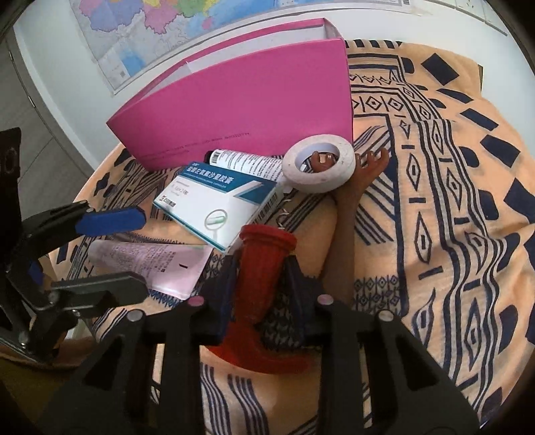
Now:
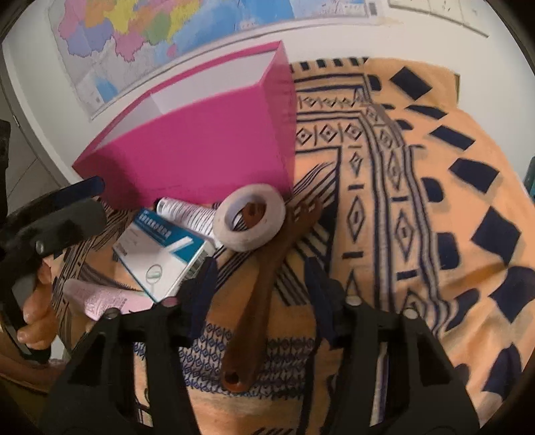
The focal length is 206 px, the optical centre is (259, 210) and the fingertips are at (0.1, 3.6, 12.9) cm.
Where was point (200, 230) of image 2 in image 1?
[266, 176]
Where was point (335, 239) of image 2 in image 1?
[400, 186]
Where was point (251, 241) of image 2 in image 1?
[330, 180]
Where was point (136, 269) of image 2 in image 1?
[190, 218]
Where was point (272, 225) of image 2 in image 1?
[348, 167]
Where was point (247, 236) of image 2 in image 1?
[325, 176]
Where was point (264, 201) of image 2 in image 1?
[335, 147]
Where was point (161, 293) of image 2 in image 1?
[228, 237]
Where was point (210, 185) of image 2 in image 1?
[268, 137]
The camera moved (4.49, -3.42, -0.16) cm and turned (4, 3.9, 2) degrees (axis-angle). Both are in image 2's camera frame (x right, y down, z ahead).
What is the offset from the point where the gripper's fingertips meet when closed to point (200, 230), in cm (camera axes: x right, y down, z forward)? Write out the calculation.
Match in image 1: (266, 176)
Lens distortion: small
With the camera's turn undone = (266, 176) rotated by (-4, -3.9, -2) degrees = (251, 191)
Disparity in x = 251 - 200 = 51 px
Pixels from centre = 251 - 259 = -8 px
Depth = (focal length * move right - pixels from centre * move ahead) / disparity = (206 * 4.49 - (-8) * (-0.16)) / 51 = (924.94 - 1.28) / 51 = 923.66 / 51 = 18.1 cm
Right of the camera = (x - centre x) * depth / focal length = (200 - 259) * 18.1 / 206 = -5.2 cm
Down from the camera = (y - centre y) * depth / focal length = (230 - 210) * 18.1 / 206 = 1.8 cm
From the fingertips = (right, down, depth) - fingertips = (-5.2, 1.8, 18.1) - (0.1, 3.6, 12.9) = (-5.3, -1.8, 5.2) cm
Between the fingers? no
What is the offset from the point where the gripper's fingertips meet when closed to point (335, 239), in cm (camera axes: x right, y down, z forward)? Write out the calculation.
Match in image 1: (400, 186)
Lens distortion: too large to triangulate
Depth: about 14.4 cm
Right of the camera: about 5.7 cm
Down from the camera: about 2.2 cm
From the fingertips = (right, down, depth) - fingertips = (5.7, 2.2, 14.4) - (0.1, 3.6, 12.9) = (5.6, -1.4, 1.5) cm
Between the fingers? no
